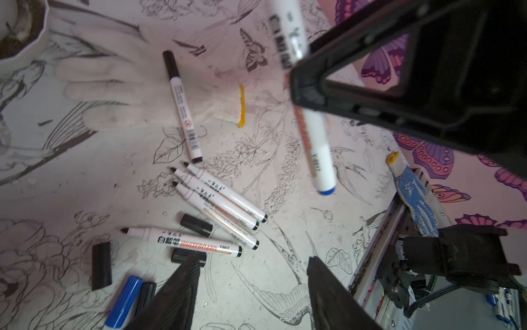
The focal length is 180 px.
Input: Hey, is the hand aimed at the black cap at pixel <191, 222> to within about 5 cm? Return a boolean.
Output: False
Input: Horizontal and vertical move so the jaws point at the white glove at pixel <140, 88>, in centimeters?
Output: Needs 13.6 cm to the left and 6.1 cm up to point at the white glove at pixel <140, 88>.
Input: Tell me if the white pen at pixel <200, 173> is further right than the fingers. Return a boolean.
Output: False
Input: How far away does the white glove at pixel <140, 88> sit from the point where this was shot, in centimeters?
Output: The depth is 21.9 cm.
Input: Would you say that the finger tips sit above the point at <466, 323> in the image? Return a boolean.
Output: True.
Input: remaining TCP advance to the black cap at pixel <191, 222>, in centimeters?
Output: That'd be 9.1 cm.
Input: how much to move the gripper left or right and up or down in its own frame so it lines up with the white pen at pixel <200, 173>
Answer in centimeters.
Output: The alignment correction needed for the white pen at pixel <200, 173> in the gripper's frame is 6.6 cm to the left and 2.5 cm down.
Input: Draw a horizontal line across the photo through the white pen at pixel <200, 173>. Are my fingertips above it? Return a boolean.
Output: False.
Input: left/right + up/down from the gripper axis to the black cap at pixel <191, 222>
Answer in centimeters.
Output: Aligning the claw with the black cap at pixel <191, 222> in the end effector's frame takes 7.0 cm to the left and 6.0 cm down.
